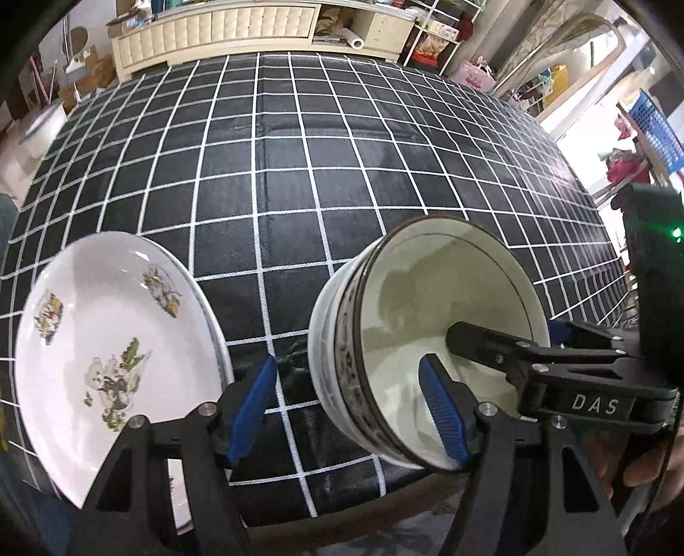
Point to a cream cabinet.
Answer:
(213,25)

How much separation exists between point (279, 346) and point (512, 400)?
137mm

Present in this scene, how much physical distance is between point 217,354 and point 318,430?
83 millimetres

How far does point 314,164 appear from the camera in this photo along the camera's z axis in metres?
0.215

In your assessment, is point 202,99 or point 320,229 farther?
point 202,99

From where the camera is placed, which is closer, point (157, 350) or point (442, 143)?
point (157, 350)

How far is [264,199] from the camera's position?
0.628 ft

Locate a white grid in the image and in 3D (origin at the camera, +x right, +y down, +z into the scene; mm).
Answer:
[299,149], at (-43, -128, 218)

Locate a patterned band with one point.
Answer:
(350, 356)

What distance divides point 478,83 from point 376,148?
178.9 cm

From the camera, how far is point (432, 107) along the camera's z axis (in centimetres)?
31.4

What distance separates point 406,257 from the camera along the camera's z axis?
11.4 centimetres

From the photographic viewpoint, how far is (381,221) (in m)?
0.211

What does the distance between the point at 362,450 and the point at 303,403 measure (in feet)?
0.165

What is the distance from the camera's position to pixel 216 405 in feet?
0.244

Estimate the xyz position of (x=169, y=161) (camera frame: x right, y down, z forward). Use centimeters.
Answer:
(-16.3, -11.6, 18.2)

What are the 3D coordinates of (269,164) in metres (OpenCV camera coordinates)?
(-0.066, -0.107, 0.204)

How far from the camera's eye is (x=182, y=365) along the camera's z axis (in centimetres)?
11.8

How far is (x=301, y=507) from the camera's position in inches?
4.87

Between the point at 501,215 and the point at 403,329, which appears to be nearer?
the point at 403,329
